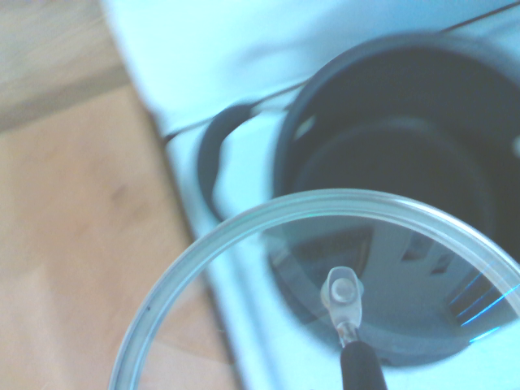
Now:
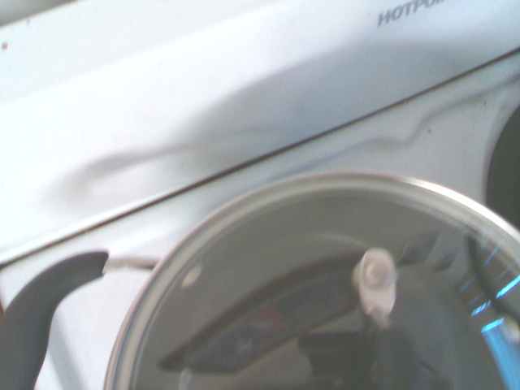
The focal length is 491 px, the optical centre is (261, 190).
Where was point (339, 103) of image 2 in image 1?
[405, 24]
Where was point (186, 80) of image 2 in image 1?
out of view
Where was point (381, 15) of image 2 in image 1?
out of view
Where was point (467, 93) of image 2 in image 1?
[503, 26]
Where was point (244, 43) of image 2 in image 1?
out of view
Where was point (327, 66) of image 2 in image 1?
out of view
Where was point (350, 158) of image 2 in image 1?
hidden
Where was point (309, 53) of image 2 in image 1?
out of view
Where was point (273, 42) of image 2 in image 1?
out of view
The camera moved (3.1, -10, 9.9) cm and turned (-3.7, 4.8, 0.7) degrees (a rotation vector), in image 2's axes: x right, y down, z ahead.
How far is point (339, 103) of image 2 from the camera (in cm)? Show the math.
Same point in image 1: (405, 24)
Lens distortion: small
Corrected for the turn = (405, 24) rotated by (3.7, -4.8, -0.7) degrees = (362, -10)
Disparity in y = -10 - 103 = -113 px
Pixels from centre = -10 - 190 = -200 px
Depth = (focal length * move down - pixels from centre * move ahead) / disparity = (491 * (-10) - (-200) * 9.9) / (-113) = (-4910 - (-1980)) / (-113) = -2930 / (-113) = 25.9 cm
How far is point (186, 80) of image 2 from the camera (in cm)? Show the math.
Same point in image 1: out of view, so can't triangulate
Depth by eye ~ 19.5 cm
